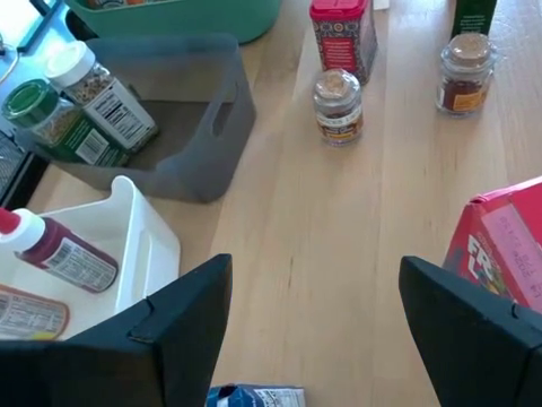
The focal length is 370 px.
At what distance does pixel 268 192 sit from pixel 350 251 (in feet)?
0.30

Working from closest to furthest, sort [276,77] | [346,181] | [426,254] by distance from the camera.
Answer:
[426,254], [346,181], [276,77]

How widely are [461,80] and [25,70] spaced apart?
2.73 m

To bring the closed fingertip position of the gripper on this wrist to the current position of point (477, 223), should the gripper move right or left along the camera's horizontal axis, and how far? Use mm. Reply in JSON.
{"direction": "right", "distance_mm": 73}

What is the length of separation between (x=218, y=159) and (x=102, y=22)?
266 mm

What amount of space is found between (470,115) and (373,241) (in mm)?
143

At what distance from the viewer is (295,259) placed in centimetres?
29.3

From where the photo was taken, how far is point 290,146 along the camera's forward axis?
1.149 feet

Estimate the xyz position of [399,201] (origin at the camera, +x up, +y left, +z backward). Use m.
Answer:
(0.001, -0.103, -0.291)

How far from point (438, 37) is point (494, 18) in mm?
56

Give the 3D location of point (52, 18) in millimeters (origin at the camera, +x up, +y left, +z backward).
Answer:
(1284, 1520, -2572)

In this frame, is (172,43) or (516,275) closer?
(516,275)

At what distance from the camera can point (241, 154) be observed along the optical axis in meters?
0.36

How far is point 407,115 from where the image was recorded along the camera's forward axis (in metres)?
0.33

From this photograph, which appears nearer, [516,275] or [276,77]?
[516,275]

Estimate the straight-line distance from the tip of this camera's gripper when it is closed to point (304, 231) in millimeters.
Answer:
194

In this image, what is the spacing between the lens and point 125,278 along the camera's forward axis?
0.772 ft

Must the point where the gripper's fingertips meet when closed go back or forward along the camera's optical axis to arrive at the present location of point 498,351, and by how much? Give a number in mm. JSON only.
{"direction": "back", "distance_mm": 46}

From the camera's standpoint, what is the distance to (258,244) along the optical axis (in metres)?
0.31

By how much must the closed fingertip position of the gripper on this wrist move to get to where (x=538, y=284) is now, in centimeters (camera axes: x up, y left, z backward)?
(-0.9, -8.2, -1.7)

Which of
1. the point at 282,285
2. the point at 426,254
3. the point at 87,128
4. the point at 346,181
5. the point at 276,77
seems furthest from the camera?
the point at 276,77

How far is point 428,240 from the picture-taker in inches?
10.61

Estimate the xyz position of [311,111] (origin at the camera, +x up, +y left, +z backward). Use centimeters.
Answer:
(9.2, -4.0, -36.4)

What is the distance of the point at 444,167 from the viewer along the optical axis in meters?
0.29

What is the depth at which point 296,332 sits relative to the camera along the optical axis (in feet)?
0.87

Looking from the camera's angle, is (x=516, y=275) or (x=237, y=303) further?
(x=237, y=303)

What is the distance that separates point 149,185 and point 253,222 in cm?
9.9
